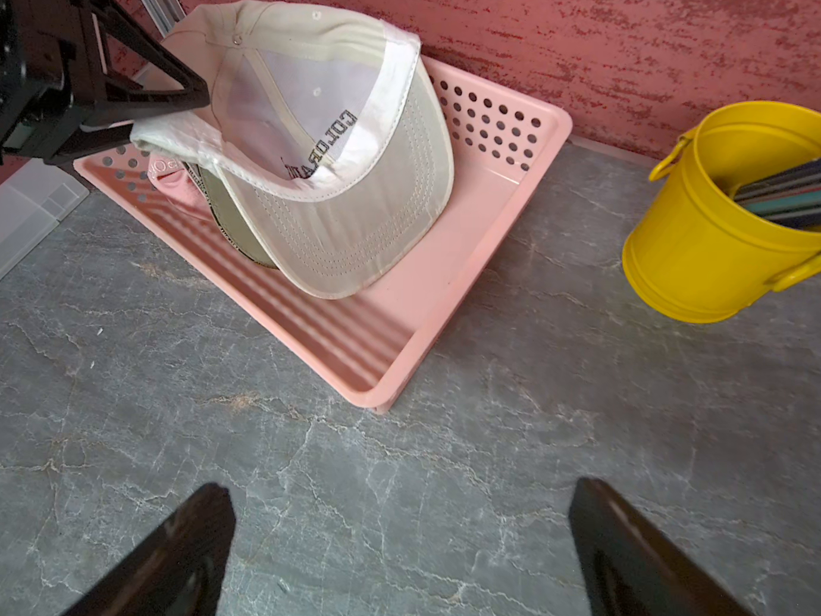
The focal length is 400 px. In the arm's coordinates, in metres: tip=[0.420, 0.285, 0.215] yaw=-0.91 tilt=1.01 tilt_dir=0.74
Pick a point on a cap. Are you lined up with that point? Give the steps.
Cap: at (326, 212)
Where the gripper would land if lowered vertically: (435, 527)
Offset right in the picture ~ -0.070 m
Offset up in the picture ~ 0.187 m
Picture right, in the arm's axes = (cos(yaw), sin(yaw)) = (cos(-0.91), sin(-0.91)) = (0.614, -0.790)
Picture up, in the arm's axes = (-sin(yaw), cos(yaw)) = (0.790, 0.614)
Move = offset right * picture right + offset up * picture up = -0.070 * (0.614, -0.790) + 0.187 * (0.790, 0.614) = (0.105, 0.170) m
Goal = tip + move = (0.420, 0.285) + (0.105, 0.170) = (0.525, 0.455) m
Distance to move = sqrt(0.105**2 + 0.170**2) = 0.200 m
Lined up (within 0.02 m)? 0.200 >= 0.02, so no
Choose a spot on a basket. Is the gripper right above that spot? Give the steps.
Basket: at (507, 114)
Where the gripper would land if lowered vertically: (435, 527)
Offset right in the picture ~ 0.075 m
Offset up in the picture ~ 0.275 m
Picture right, in the arm's axes = (cos(yaw), sin(yaw)) = (cos(-0.91), sin(-0.91)) = (0.614, -0.790)
Picture up, in the arm's axes = (-sin(yaw), cos(yaw)) = (0.790, 0.614)
Move = offset right * picture right + offset up * picture up = 0.075 * (0.614, -0.790) + 0.275 * (0.790, 0.614) = (0.263, 0.110) m
Goal = tip + move = (0.420, 0.285) + (0.263, 0.110) = (0.683, 0.395) m
Distance to move = sqrt(0.263**2 + 0.110**2) = 0.285 m
Lined up (within 0.02 m)? 0.285 >= 0.02, so no
